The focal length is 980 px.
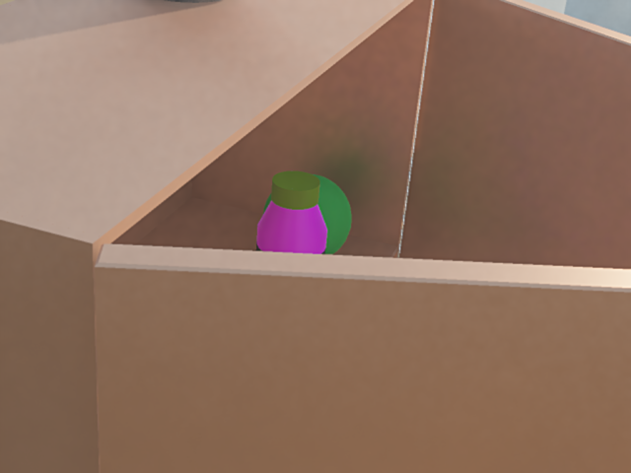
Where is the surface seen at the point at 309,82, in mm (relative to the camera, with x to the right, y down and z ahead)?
(-3, -75, 473)

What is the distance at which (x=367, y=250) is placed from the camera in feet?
2.524

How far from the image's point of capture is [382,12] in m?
0.586

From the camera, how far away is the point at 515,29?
636 millimetres

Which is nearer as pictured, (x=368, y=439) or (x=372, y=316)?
(x=372, y=316)

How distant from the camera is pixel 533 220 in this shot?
65.9cm

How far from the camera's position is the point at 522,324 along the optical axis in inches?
12.30

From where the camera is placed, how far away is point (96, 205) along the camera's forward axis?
12.99 inches

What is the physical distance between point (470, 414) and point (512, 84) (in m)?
0.366

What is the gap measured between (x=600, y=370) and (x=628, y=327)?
1.8cm

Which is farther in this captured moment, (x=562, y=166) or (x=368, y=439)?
(x=562, y=166)

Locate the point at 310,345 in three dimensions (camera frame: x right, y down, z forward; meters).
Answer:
(-0.002, 0.035, 0.313)

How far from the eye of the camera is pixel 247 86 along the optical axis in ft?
1.473

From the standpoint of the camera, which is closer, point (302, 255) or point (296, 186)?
point (302, 255)

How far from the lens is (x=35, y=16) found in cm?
52.1

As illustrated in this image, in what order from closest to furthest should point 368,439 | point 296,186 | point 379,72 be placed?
point 368,439 < point 296,186 < point 379,72

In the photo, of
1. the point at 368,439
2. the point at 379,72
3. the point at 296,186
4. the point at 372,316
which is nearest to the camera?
the point at 372,316

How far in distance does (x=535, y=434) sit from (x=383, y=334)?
68 mm

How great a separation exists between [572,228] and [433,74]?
157 mm

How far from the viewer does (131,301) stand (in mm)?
302

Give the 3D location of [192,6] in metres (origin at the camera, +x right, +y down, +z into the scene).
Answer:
(-0.071, -0.133, 0.564)

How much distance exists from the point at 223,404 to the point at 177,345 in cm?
2.7

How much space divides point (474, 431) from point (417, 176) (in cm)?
43.0
